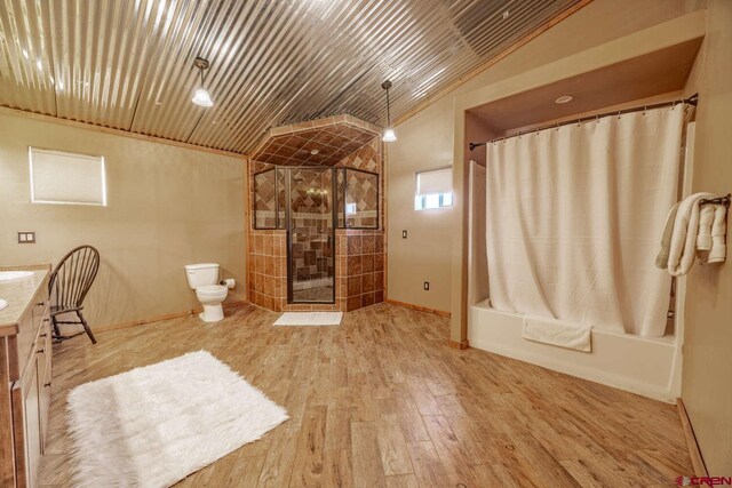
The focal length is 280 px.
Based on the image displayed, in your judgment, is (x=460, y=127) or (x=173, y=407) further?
(x=460, y=127)

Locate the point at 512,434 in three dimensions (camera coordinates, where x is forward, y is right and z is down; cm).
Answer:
(148, 79, 102)

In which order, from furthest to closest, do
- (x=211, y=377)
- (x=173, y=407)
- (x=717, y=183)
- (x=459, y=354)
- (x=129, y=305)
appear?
(x=129, y=305), (x=459, y=354), (x=211, y=377), (x=173, y=407), (x=717, y=183)

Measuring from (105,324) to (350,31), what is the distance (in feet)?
12.7

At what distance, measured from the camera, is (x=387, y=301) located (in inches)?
165

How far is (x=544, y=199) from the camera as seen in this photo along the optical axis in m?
2.24

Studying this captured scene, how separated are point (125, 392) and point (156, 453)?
0.77m

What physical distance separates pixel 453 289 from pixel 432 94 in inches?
100

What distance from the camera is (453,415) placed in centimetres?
163

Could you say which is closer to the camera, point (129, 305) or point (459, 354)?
point (459, 354)

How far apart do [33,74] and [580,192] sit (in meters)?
4.44

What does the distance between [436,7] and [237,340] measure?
3491mm

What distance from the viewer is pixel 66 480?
120cm

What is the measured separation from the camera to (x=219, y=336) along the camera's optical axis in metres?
2.87

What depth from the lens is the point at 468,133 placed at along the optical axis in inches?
99.3

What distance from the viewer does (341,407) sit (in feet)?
5.61

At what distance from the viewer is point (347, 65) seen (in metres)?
2.68

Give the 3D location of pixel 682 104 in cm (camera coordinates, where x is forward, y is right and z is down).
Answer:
(168, 193, -85)

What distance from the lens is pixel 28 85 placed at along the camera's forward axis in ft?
7.66

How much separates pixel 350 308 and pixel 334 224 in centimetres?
116

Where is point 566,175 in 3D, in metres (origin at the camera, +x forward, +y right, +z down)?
(2.12, 1.54, -0.53)

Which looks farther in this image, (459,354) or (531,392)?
(459,354)

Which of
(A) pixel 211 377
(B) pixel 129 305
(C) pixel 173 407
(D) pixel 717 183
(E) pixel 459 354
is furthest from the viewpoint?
(B) pixel 129 305
